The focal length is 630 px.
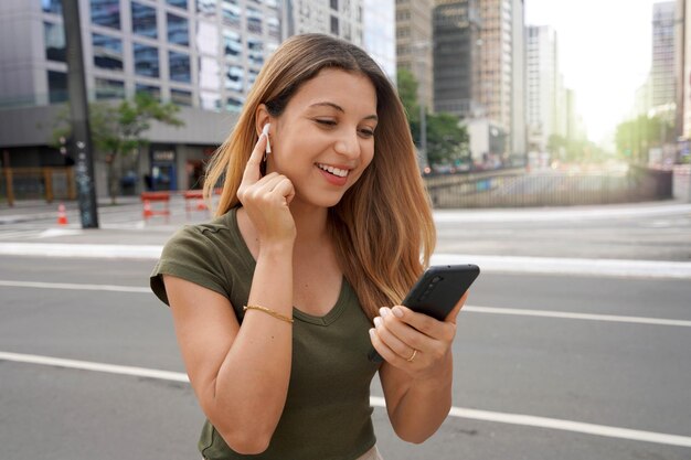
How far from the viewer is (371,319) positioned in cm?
177

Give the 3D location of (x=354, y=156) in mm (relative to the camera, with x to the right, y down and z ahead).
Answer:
(25, -200, 1691)

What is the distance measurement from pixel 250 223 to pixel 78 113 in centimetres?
1830

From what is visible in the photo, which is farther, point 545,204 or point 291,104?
point 545,204

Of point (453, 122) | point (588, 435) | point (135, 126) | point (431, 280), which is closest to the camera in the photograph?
point (431, 280)

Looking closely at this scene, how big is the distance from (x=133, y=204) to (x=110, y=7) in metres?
18.0

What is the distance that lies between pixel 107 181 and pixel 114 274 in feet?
119

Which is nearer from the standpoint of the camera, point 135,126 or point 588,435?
point 588,435

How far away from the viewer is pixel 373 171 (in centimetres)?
208

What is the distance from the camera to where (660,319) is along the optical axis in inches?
274

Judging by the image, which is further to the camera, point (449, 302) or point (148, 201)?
point (148, 201)

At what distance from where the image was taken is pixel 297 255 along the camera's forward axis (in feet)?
5.98

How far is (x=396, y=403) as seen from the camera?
1.84 meters

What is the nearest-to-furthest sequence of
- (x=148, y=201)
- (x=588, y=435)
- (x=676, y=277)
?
(x=588, y=435), (x=676, y=277), (x=148, y=201)

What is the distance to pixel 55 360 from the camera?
5.91m

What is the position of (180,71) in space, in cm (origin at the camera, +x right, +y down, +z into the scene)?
(-1345, -1295, 5094)

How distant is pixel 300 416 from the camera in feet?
5.30

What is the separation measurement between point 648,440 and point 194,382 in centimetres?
352

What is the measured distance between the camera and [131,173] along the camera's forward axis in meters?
45.4

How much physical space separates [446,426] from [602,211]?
19928 mm

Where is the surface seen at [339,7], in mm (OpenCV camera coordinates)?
(-139, -5119, 14352)

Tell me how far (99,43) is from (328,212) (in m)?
48.0

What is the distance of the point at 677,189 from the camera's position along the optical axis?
35.1 meters
